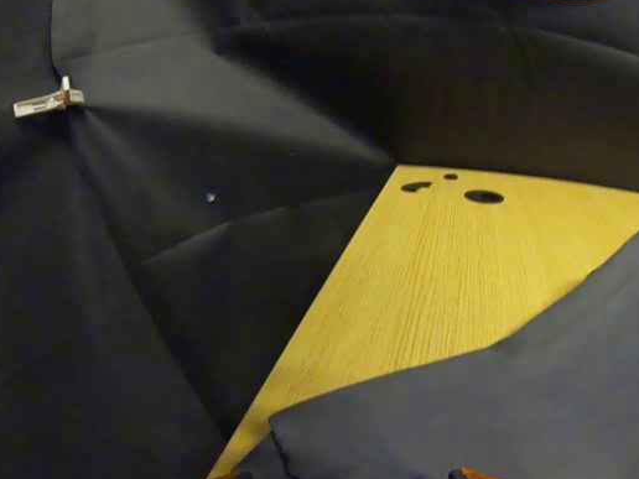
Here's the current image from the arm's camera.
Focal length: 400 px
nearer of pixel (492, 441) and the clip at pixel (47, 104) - pixel (492, 441)
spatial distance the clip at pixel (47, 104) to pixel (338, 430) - 51.9 centimeters
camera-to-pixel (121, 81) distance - 48.0 centimeters
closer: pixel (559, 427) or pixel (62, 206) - pixel (559, 427)
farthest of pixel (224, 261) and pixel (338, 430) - pixel (224, 261)
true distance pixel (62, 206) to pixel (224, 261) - 26.9 centimeters
